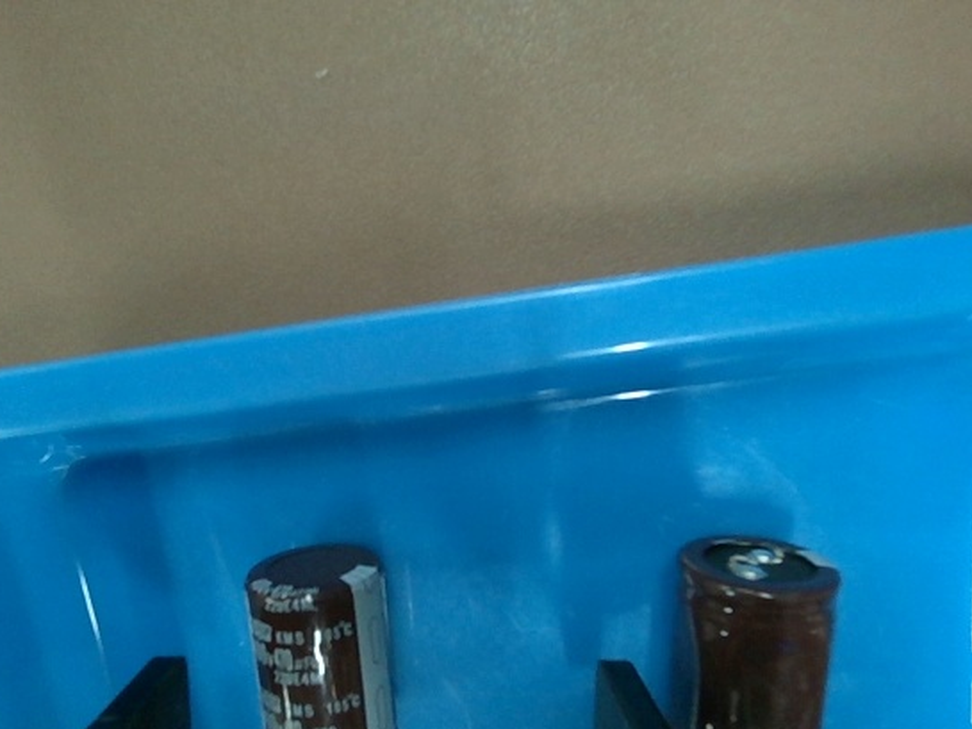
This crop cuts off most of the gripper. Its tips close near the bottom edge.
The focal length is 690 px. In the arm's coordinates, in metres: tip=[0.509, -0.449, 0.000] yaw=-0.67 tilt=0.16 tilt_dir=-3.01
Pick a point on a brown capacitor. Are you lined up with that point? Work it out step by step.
Brown capacitor: at (320, 667)
Where the gripper would land: (392, 696)
Gap right in the image ≈ -0.011 m
Gap up in the image ≈ 0.019 m
Image right, in the arm's axes = (cos(yaw), sin(yaw)) = (cos(-0.67), sin(-0.67)) = (0.784, -0.621)
Image up, in the arm's axes = (-sin(yaw), cos(yaw)) = (0.621, 0.784)
Move = gap right × image right + gap up × image up = -0.011 × (0.784, -0.621) + 0.019 × (0.621, 0.784) = (0.003, 0.022) m
Goal = tip + move = (0.509, -0.449) + (0.003, 0.022) = (0.512, -0.427) m
Length of the move = √(0.003² + 0.022²) = 0.022 m
Lined up (within 0.02 m)? 0.022 ≥ 0.02, so no
